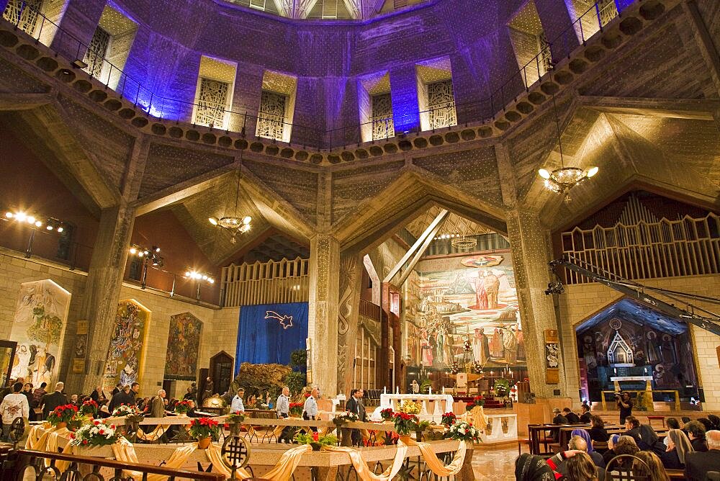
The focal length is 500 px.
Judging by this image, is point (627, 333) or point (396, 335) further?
point (396, 335)

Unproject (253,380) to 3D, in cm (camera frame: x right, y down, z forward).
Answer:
(-338, 442, 1590)

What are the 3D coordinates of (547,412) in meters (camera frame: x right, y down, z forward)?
(4.50, 4.14, 12.08)

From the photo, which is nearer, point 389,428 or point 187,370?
point 389,428

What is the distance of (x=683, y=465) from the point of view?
5129 mm

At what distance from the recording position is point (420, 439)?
19.9ft

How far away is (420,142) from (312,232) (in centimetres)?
428

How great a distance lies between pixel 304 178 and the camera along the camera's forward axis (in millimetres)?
15992

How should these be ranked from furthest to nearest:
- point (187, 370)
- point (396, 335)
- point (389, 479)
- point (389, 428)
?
point (396, 335), point (187, 370), point (389, 428), point (389, 479)

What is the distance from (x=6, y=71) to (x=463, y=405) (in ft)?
43.6

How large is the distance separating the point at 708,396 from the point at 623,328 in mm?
4540

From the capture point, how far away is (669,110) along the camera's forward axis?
9.99 meters

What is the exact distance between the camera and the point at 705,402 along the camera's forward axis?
43.4ft

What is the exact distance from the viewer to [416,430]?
6.01m

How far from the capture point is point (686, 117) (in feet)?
32.5

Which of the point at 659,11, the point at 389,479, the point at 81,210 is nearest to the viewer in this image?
the point at 389,479

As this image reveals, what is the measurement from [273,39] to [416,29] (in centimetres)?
453

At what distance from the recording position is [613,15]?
1185cm

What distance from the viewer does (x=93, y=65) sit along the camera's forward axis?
1359 cm

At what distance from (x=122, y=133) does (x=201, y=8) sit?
4554 millimetres

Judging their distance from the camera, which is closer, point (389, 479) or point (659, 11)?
point (389, 479)

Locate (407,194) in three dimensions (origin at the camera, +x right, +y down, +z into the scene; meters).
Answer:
(1.50, -1.45, 15.98)

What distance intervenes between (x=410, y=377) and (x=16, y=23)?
62.5 feet
